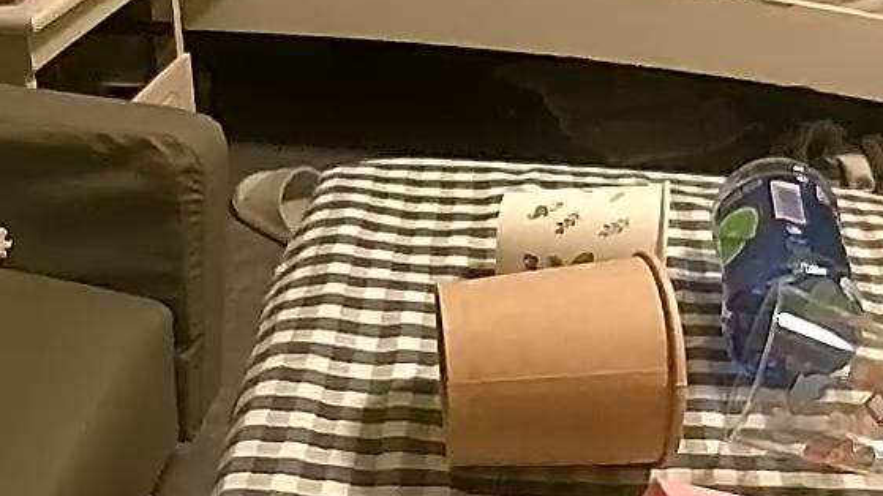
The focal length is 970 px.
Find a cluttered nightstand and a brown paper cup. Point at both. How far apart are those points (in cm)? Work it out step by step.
Cluttered nightstand: at (95, 2), depth ≈ 114.5 cm
Brown paper cup: at (559, 365), depth ≈ 34.7 cm
Difference across the image ≈ 58.1 cm
Depth difference = 114.5 − 34.7 = 79.8 cm
Distance = √(difference across the image² + depth difference²) = √(58.1² + 79.8²) = 98.7 cm
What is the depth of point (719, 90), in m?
1.67
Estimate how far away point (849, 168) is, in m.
1.47
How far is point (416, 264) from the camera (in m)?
0.51
